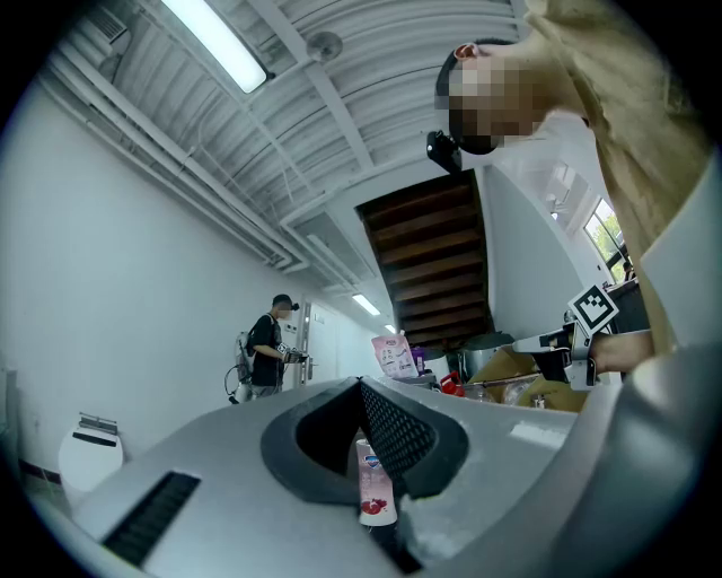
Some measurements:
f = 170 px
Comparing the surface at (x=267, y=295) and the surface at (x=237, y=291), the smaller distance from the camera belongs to the surface at (x=237, y=291).
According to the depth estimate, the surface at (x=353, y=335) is 3.75 m from the camera.
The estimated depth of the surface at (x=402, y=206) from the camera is 1.66 m.
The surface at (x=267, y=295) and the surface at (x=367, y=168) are 1.88 m apart.
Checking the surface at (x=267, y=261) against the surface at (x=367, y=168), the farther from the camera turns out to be the surface at (x=267, y=261).
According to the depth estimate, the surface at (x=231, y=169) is 1.29 m from the camera.
